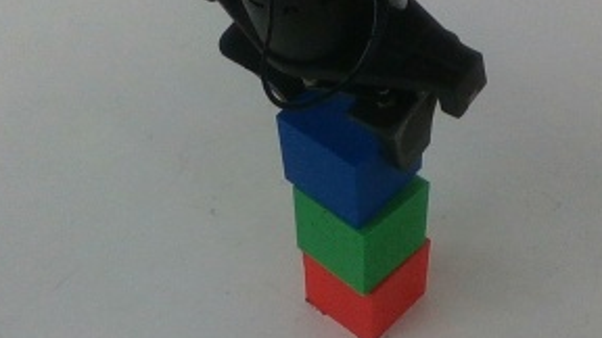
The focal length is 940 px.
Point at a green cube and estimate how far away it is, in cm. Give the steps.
Pixel: (362, 253)
Edges: (300, 245), (424, 232)
Size in the image = sqrt((424 - 300)^2 + (245 - 232)^2) = 125 px
True size: about 6.6 cm
Distance from the camera = focal length * true size / size in the image = 940 * 6.6 / 125 = 49.6 cm
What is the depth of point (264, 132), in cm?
64.7
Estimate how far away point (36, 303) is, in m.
0.560
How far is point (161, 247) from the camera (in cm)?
58.3
